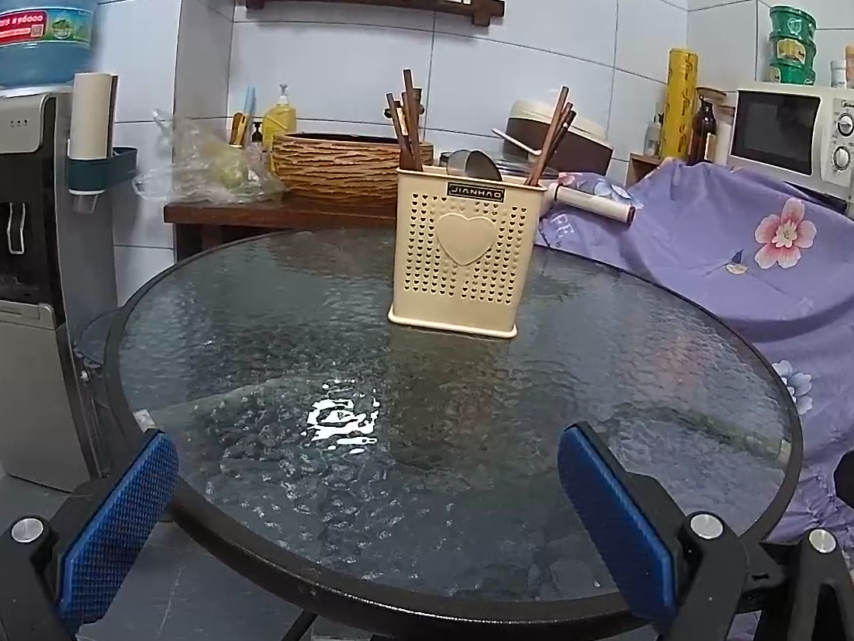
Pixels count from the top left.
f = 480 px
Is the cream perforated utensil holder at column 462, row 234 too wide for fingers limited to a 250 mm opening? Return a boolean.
false

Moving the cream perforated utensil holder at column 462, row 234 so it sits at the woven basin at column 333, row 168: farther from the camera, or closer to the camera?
farther

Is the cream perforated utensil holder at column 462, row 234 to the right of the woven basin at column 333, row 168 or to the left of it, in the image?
right

